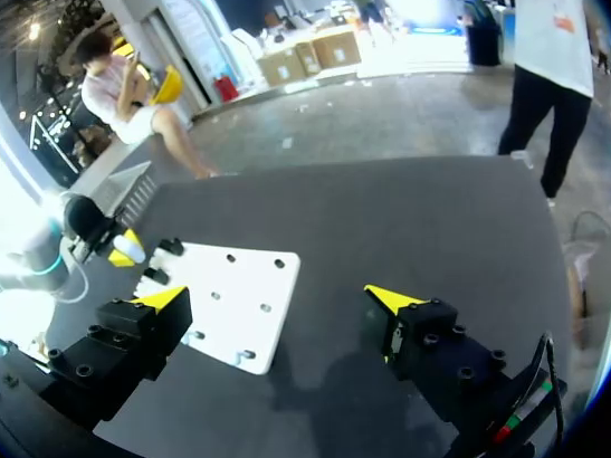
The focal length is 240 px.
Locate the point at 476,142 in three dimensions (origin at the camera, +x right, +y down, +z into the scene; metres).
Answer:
(1.170, -0.542, 1.208)

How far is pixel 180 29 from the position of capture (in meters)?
1.806

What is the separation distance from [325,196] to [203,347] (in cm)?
27.7

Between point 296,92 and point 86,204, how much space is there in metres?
2.822

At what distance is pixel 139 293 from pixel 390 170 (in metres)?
0.487

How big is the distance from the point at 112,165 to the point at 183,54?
230.8cm

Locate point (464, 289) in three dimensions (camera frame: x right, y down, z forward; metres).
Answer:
(0.171, 0.069, 0.207)

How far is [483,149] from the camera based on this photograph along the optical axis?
115.8cm

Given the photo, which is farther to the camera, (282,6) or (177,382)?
(282,6)

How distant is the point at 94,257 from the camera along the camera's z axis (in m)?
0.486

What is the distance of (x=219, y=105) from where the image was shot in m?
2.931

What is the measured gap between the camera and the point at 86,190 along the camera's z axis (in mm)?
907

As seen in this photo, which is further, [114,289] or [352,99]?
[352,99]

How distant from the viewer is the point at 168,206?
1.622ft

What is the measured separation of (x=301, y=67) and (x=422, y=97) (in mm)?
1525

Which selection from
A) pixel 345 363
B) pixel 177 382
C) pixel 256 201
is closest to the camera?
pixel 345 363

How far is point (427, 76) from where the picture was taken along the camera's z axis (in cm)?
190.4

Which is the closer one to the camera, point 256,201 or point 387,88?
point 256,201

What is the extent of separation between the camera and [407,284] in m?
0.238

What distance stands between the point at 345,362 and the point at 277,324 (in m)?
0.088

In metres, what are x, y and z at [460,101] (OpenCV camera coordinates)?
(1.383, -1.055, 1.501)

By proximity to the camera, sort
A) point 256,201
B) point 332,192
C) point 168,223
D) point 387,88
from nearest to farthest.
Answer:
1. point 332,192
2. point 256,201
3. point 168,223
4. point 387,88

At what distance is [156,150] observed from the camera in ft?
3.333
